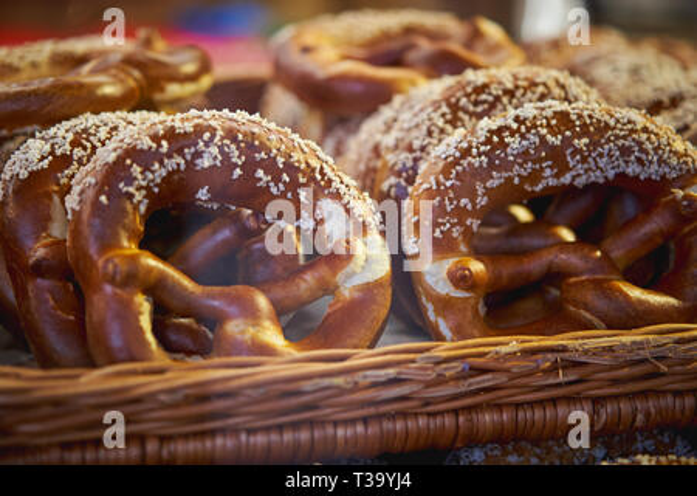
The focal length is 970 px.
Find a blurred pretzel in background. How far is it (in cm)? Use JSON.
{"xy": [370, 65], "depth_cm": 52.5}
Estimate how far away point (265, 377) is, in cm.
30.9
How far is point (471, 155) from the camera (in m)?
0.375
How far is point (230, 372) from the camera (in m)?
0.309
